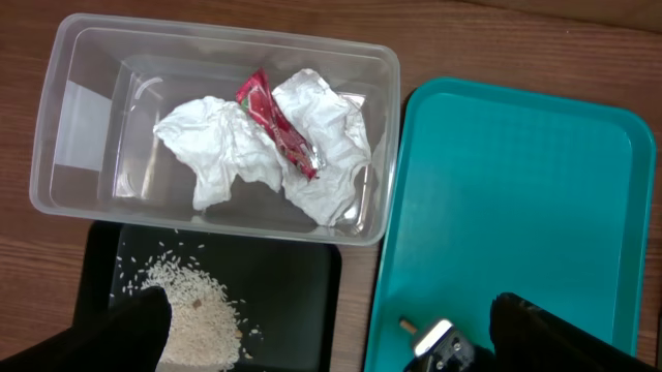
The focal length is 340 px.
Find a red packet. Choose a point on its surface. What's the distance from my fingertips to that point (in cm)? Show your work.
Where the fingertips would meet: at (328, 306), depth: about 9.5 cm
Red packet: at (256, 101), depth: about 36.4 cm
Ahead = object depth - fingertip depth = 36.4 - 9.5 = 26.9 cm
Right of the fingertips: about -8.2 cm
Down from the fingertips: about -12.7 cm
Distance = sqrt(ahead^2 + right^2 + down^2) = sqrt(26.9^2 + (-8.2)^2 + (-12.7)^2) = 30.9 cm
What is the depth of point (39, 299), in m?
0.386
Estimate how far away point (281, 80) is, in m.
0.382
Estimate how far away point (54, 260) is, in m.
0.390
